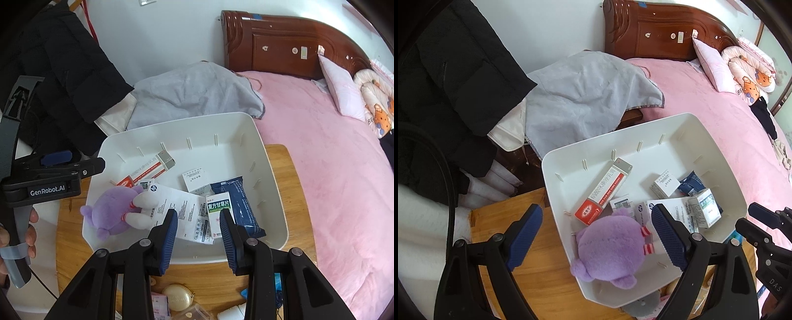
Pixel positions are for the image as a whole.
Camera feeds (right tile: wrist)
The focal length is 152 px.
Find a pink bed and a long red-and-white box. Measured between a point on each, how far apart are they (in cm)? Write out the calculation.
Pink bed: at (718, 123), depth ≈ 48.1 cm
Long red-and-white box: at (605, 190), depth ≈ 24.4 cm
Difference in the image plane ≈ 57.2 cm
Depth difference = 48.1 - 24.4 = 23.7 cm
Straight-line distance = √(difference in the image plane² + depth difference²) = √(57.2² + 23.7²) = 61.9 cm
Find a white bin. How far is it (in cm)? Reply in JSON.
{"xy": [644, 162], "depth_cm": 29.6}
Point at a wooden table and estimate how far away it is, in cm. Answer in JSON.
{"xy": [536, 283], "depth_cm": 20.8}
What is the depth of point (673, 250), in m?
0.07
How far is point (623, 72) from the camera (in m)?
0.46
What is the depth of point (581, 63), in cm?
46.1
